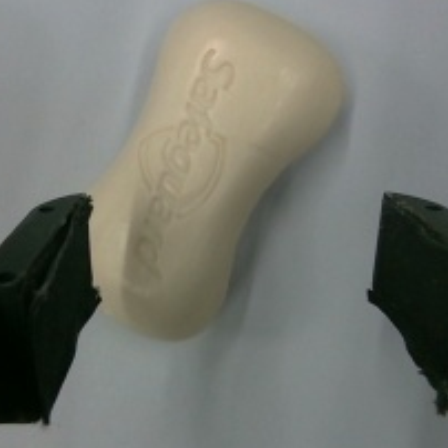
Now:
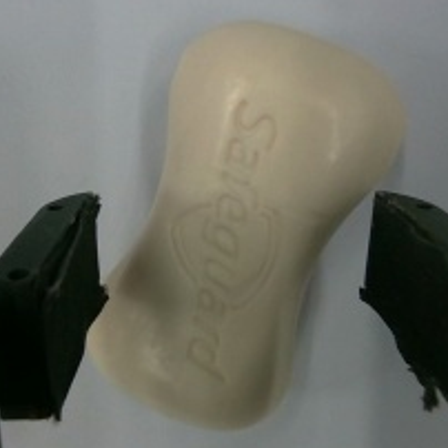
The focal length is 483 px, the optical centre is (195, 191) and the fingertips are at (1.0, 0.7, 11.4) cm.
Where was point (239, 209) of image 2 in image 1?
[195, 134]
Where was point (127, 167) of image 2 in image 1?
[119, 108]
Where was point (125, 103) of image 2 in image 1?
[126, 59]
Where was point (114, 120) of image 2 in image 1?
[115, 71]
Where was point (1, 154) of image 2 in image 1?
[19, 89]
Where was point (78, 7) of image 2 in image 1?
out of view
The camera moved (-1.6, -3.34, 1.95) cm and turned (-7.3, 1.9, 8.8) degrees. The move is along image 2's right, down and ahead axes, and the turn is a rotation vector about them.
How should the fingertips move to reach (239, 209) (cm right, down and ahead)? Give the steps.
Match in image 1: (195, 134)
Lens distortion: small
Corrected for the turn = (195, 134) rotated by (7.3, -1.9, -8.8) degrees = (165, 72)
Disparity in y = 72 - 209 = -137 px
Pixels from centre = 72 - 191 = -119 px
Depth = (focal length * move down - pixels from centre * move ahead) / disparity = (483 * (-3.34) - (-119) * 1.95) / (-137) = (-1613.22 - (-232.05)) / (-137) = -1381.17 / (-137) = 10.1 cm
Right of the camera = (x - centre x) * depth / focal length = (239 - 195) * 10.1 / 483 = 0.9 cm
Down from the camera = (y - centre y) * depth / focal length = (209 - 191) * 10.1 / 483 = 0.4 cm
From the fingertips = (right, down, depth) - fingertips = (0.9, 0.4, 10.1) - (1.0, 0.7, 11.4) = (-0.1, -0.3, -1.3) cm
Between the fingers? yes
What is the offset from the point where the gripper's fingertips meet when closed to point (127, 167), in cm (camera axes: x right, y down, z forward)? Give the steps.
Match in image 1: (119, 108)
Lens distortion: small
Corrected for the turn = (119, 108) rotated by (7.3, -1.9, -8.8) degrees = (83, 57)
Disparity in y = 57 - 167 = -110 px
Pixels from centre = 57 - 191 = -134 px
Depth = (focal length * move down - pixels from centre * move ahead) / disparity = (483 * (-3.34) - (-134) * 1.95) / (-110) = (-1613.22 - (-261.3)) / (-110) = -1351.92 / (-110) = 12.3 cm
Right of the camera = (x - centre x) * depth / focal length = (127 - 195) * 12.3 / 483 = -1.7 cm
Down from the camera = (y - centre y) * depth / focal length = (167 - 191) * 12.3 / 483 = -0.6 cm
From the fingertips = (right, down, depth) - fingertips = (-1.7, -0.6, 12.3) - (1.0, 0.7, 11.4) = (-2.7, -1.3, 0.9) cm
Between the fingers? maybe
